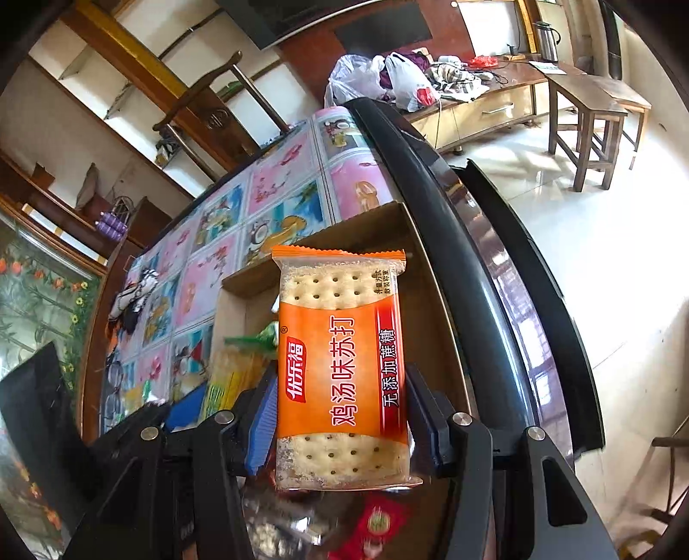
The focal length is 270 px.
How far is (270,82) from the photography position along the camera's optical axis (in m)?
1.047

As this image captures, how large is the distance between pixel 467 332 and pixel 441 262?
6.0cm

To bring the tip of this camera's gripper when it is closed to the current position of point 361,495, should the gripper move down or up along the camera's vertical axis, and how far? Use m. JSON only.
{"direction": "down", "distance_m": 0.098}

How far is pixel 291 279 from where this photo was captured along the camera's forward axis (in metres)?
0.126

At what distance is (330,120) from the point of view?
0.365m

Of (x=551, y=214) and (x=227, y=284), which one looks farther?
(x=551, y=214)

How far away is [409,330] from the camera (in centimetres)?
18.2

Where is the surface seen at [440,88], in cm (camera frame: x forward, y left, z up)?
(90.9, -48.2, 100.3)

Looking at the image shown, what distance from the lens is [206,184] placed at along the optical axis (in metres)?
1.387

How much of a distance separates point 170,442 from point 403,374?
9.4 centimetres

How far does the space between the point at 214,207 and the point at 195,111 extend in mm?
695

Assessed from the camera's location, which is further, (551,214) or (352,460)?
(551,214)

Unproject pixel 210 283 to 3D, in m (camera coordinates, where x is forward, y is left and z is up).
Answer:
(0.353, 0.188, 0.021)

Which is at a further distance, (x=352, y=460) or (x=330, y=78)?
(x=330, y=78)

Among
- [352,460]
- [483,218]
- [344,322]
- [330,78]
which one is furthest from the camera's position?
[330,78]

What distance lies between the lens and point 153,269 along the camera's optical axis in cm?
52.6

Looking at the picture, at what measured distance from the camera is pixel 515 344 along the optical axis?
15.2 centimetres

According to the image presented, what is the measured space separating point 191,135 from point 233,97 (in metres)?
0.308

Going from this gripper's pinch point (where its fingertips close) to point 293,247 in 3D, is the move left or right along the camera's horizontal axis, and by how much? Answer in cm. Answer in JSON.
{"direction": "left", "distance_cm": 2.5}

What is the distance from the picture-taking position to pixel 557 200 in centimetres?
84.5

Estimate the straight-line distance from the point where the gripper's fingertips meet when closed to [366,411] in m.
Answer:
0.032

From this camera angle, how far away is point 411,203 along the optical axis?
0.773 feet

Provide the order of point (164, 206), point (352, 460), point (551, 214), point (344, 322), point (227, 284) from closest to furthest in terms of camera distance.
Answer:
point (352, 460)
point (344, 322)
point (227, 284)
point (551, 214)
point (164, 206)

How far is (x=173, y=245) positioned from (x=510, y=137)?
1.676 m

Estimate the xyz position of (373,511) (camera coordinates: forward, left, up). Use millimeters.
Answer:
(127, -22, -136)

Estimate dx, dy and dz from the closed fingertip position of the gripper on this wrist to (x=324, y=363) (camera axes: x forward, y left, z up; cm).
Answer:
(-2.0, 0.8, 0.9)

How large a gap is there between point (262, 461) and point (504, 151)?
1.591 metres
